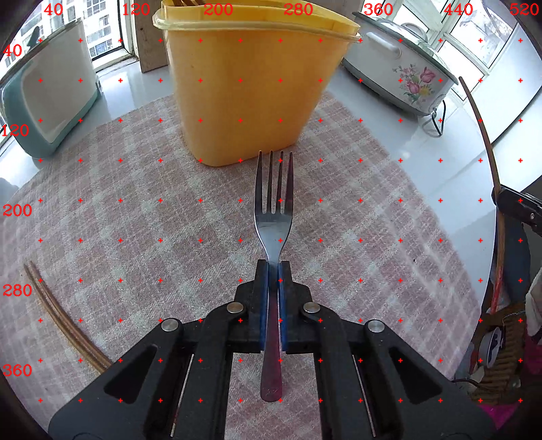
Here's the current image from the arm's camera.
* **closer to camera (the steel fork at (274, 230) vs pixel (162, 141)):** The steel fork at (274, 230)
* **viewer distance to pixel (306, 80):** 12.4cm
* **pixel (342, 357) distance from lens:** 5.1cm
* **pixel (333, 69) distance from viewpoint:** 12.7cm
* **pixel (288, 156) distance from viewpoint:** 20.3cm
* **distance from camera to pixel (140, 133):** 18.6cm
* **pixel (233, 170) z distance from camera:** 18.9cm
